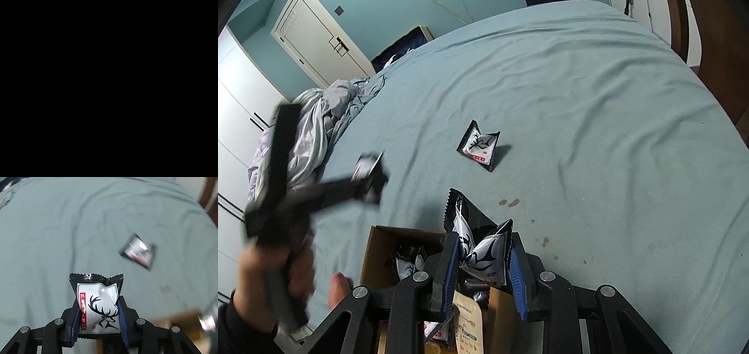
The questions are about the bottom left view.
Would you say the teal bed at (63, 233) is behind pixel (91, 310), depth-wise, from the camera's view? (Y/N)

Y

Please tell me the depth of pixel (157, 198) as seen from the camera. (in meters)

roughly 0.388 m

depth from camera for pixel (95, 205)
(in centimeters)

roughly 34.8 cm

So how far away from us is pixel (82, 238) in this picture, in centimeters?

roughly 28.2 cm

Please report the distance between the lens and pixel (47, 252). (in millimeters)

roughly 260 mm

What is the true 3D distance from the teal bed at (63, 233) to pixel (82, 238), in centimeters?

roughly 5.7 cm

